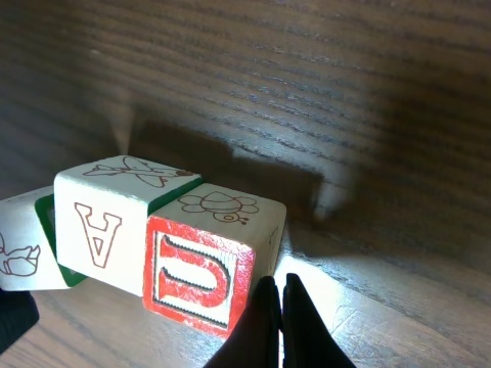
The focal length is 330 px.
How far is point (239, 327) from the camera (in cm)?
6.5
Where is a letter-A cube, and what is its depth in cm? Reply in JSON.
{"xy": [113, 189], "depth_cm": 8.5}
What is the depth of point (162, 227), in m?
0.081
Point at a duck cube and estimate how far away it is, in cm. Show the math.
Location: (13, 224)
Opposite edges: (9, 199), (41, 288)
Apparent span = sqrt((41 - 9)^2 + (288 - 199)^2) = 95 px
True span ≈ 3.0 cm
Distance from the camera = focal length * true span / apparent span = 330 * 3.0 / 95 = 10.4 cm
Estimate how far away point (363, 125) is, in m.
0.091
